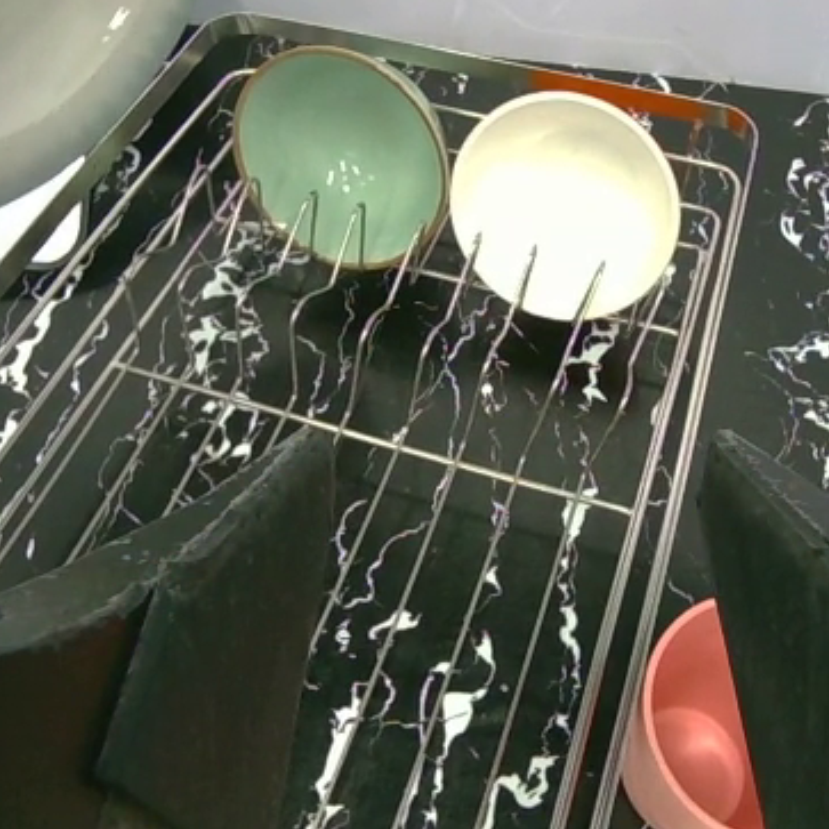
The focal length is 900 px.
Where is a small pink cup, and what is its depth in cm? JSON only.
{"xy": [695, 750], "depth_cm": 37.6}
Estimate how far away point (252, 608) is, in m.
0.108
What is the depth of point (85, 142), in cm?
37.9
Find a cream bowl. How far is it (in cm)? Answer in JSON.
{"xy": [565, 204], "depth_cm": 45.9}
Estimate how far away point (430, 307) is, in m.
0.517
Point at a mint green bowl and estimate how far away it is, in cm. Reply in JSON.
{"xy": [336, 154], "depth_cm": 48.5}
